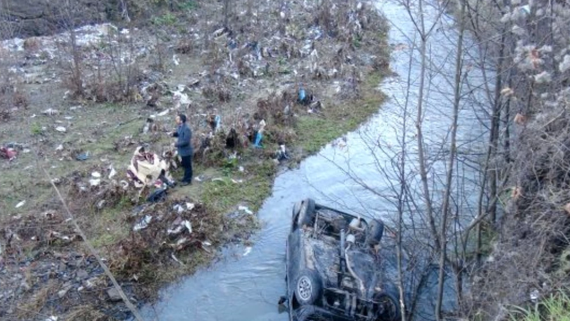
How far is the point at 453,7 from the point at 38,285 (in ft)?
21.1

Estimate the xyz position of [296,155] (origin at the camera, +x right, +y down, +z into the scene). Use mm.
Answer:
(235, -101, 12927)

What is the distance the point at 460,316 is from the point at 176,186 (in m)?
6.24

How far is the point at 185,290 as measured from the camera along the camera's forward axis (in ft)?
29.4

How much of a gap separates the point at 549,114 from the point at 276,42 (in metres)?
12.6

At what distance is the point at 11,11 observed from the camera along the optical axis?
17.1 meters

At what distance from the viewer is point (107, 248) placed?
908 centimetres

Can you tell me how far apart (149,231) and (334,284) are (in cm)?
314

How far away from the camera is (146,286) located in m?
8.82

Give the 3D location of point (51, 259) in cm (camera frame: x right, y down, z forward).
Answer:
(-334, 141, 892)

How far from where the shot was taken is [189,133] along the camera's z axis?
34.2 ft

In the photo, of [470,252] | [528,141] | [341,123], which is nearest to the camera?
[528,141]

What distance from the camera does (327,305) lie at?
7328 millimetres

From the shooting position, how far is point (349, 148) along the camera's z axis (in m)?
13.5

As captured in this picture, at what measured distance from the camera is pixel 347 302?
7319 mm

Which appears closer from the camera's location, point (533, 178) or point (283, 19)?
point (533, 178)

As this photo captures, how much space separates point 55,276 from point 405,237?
15.7 feet

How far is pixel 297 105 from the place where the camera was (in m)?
14.7

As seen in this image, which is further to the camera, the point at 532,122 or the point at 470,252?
the point at 470,252

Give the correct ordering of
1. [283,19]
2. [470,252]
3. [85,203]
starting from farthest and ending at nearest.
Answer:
[283,19] → [85,203] → [470,252]

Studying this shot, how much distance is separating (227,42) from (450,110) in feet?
26.8

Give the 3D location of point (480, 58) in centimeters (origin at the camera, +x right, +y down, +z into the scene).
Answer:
(211, -111, 680)

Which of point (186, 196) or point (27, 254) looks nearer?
point (27, 254)
